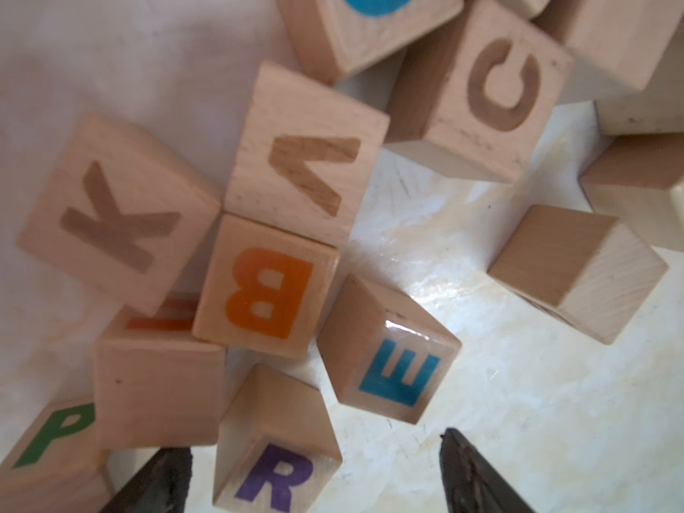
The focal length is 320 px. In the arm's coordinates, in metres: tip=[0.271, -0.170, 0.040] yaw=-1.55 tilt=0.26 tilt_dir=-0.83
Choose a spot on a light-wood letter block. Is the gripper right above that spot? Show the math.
Light-wood letter block: pixel (388, 350)
Where the gripper would land: (311, 446)
Error right in the picture ≈ 0.021 m
Error up in the picture ≈ 0.030 m
Picture right, in the arm's axes = (cos(yaw), sin(yaw)) = (cos(-1.55), sin(-1.55)) = (0.021, -1.000)
Picture up, in the arm's axes = (-sin(yaw), cos(yaw)) = (1.000, 0.021)
Move = error right × picture right + error up × picture up = 0.021 × (0.021, -1.000) + 0.030 × (1.000, 0.021) = (0.030, -0.020) m
Goal = tip + move = (0.271, -0.170) + (0.030, -0.020) = (0.301, -0.190) m
Distance to move = √(0.030² + (-0.020)²) = 0.036 m
Lined up (within 0.02 m)? 0.036 ≥ 0.02, so no
